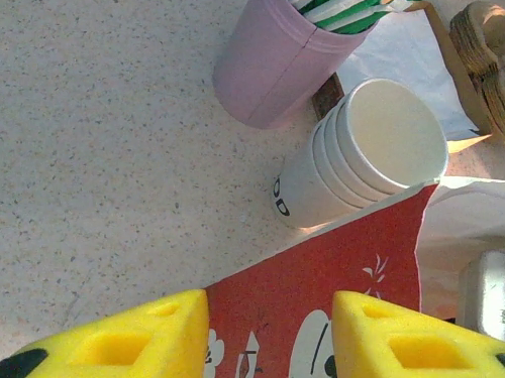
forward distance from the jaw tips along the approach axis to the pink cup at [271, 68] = 275 mm.
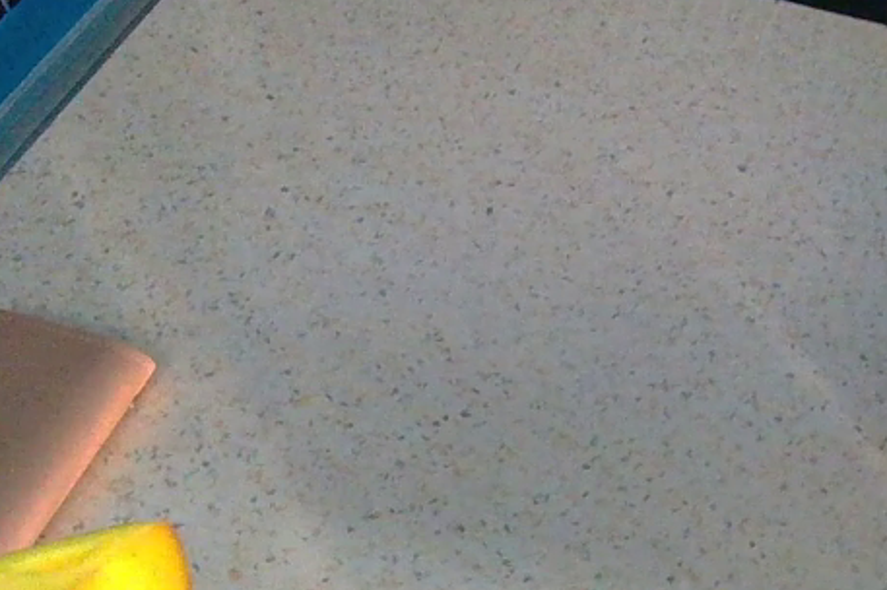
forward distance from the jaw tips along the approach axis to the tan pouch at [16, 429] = 141 mm.
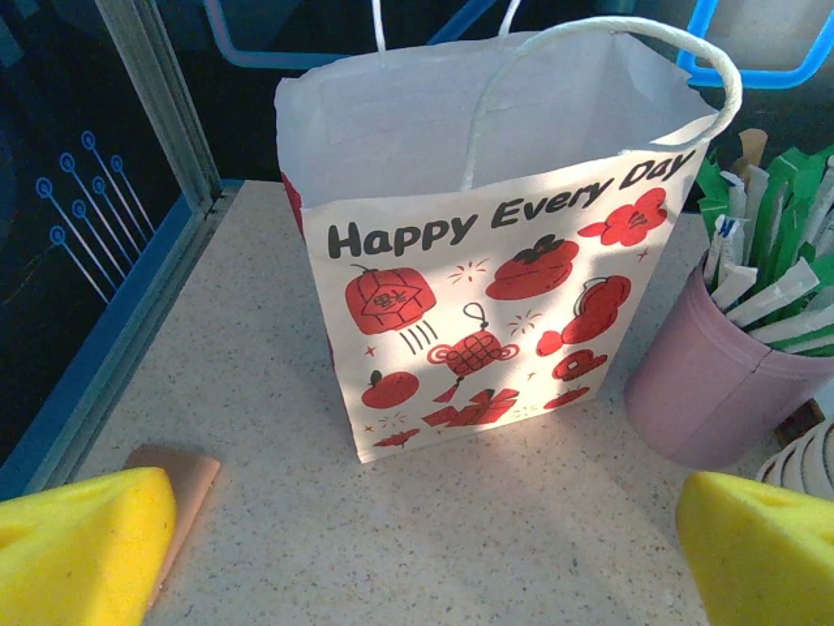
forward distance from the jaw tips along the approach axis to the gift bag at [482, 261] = 175 mm.
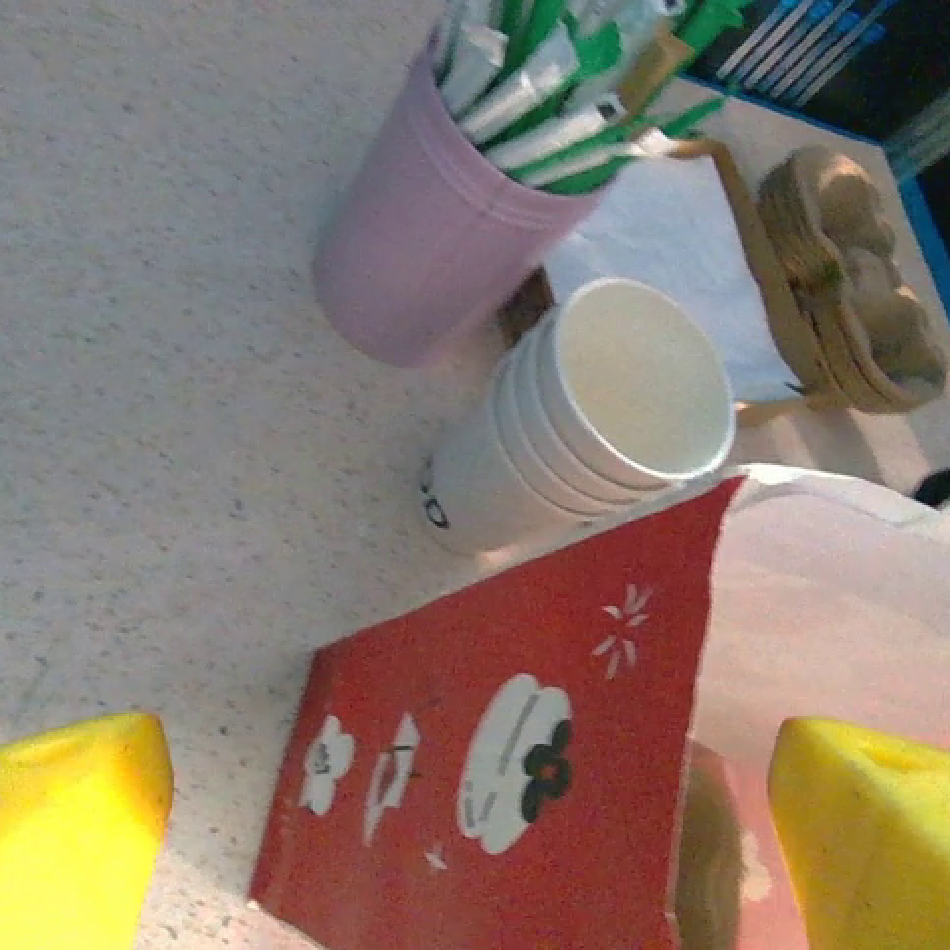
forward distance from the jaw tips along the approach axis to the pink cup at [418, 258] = 302 mm.
